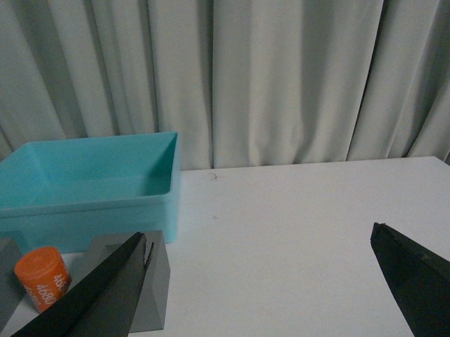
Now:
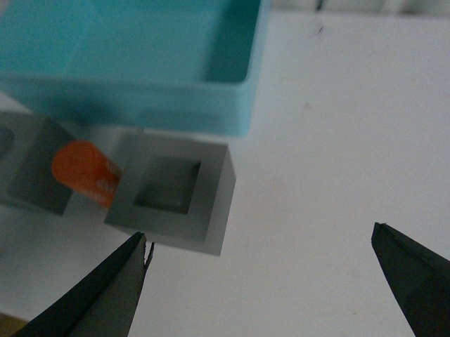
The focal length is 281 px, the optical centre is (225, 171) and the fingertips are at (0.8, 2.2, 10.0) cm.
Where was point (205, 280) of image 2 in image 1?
out of view
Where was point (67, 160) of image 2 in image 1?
[34, 259]
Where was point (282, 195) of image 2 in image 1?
[207, 273]
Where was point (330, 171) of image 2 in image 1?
[239, 252]
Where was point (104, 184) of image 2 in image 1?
[59, 281]
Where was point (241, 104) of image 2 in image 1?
[168, 210]
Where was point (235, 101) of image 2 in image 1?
[164, 207]
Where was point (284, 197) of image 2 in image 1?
[209, 275]
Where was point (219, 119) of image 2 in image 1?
[153, 225]
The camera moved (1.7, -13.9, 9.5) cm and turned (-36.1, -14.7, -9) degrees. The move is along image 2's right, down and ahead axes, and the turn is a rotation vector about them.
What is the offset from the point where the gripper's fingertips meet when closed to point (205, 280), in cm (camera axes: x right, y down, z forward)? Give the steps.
Match in image 1: out of view, so can't triangulate
Estimated depth ≈ 28.5 cm
Right of the camera = (x - centre x) · depth / focal length = (205 - 225) · 28.5 / 281 = -2.0 cm
Down from the camera = (y - centre y) · depth / focal length = (280 - 171) · 28.5 / 281 = 11.1 cm
From the fingertips = (right, down, depth) - fingertips = (-2.0, 11.1, 28.5) - (0.8, 2.2, 10.0) = (-2.8, 8.9, 18.5) cm
Would closing now pinch that exact spot? no
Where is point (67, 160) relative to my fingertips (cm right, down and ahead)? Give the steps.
Match in image 1: (34, 259)
Lens distortion: small
With the camera's turn undone = (34, 259) rotated by (36.1, 14.7, 9) degrees = (125, 52)
Shift in y = 52 - 160 = -108 px
Pixels from centre = 52 - 171 = -119 px
Depth = (focal length · move down - pixels from centre · move ahead) / shift = (281 · (-13.9) - (-119) · 9.5) / (-108) = (-3905.9 - (-1130.5)) / (-108) = -2775.4 / (-108) = 25.7 cm
Right of the camera = (x - centre x) · depth / focal length = (67 - 225) · 25.7 / 281 = -14.5 cm
Down from the camera = (y - centre y) · depth / focal length = (160 - 171) · 25.7 / 281 = -1.0 cm
From the fingertips = (right, down, depth) - fingertips = (-14.5, -1.0, 25.7) - (0.8, 2.2, 10.0) = (-15.3, -3.2, 15.7) cm
Would closing now pinch that exact spot? no
